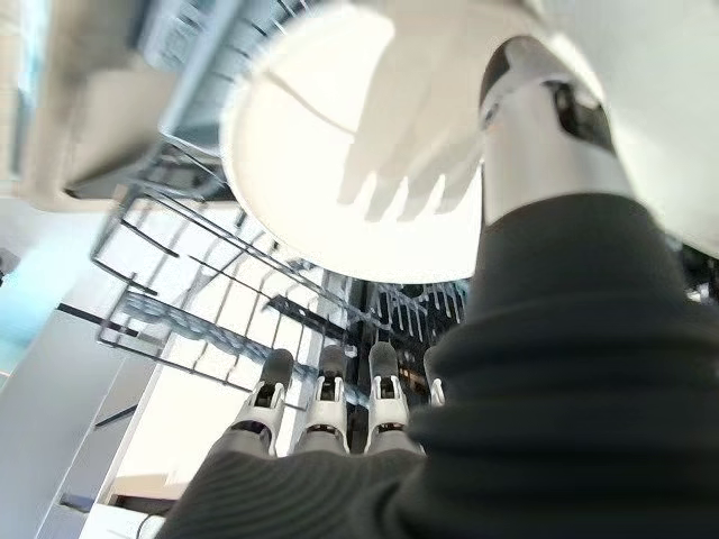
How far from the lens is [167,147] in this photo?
0.281 m

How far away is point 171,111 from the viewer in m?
0.242

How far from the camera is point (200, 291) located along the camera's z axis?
0.391 m

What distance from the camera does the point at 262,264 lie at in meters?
0.440

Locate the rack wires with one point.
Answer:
(212, 292)

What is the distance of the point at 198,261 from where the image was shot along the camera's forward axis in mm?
396

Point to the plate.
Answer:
[347, 145]

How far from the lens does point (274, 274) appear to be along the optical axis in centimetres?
44.2

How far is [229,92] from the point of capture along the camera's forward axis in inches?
10.05
